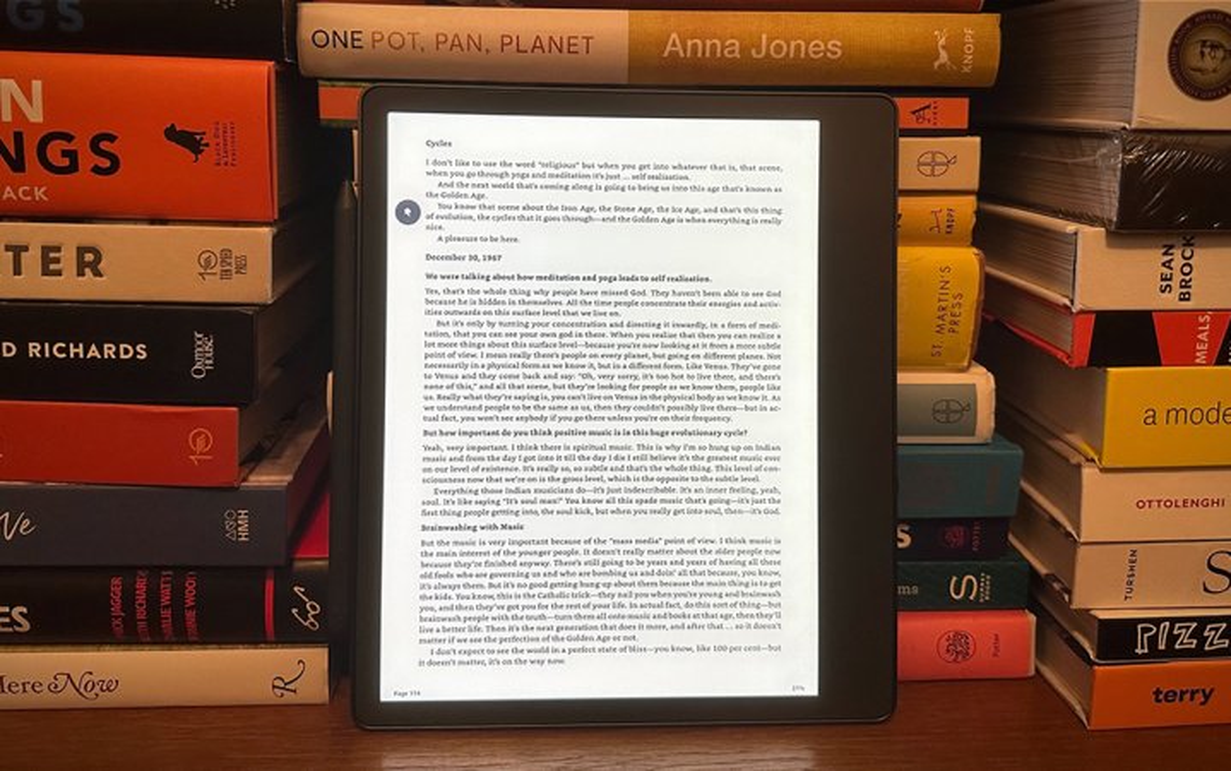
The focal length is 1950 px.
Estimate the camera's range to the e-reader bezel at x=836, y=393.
~71.7 cm

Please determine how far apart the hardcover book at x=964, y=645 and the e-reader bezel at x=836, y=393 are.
~11.4 cm

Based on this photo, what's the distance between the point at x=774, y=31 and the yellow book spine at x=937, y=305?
~12.1 cm

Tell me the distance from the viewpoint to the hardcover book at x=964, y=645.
~74.8 cm

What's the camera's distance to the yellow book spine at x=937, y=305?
~74.5 cm

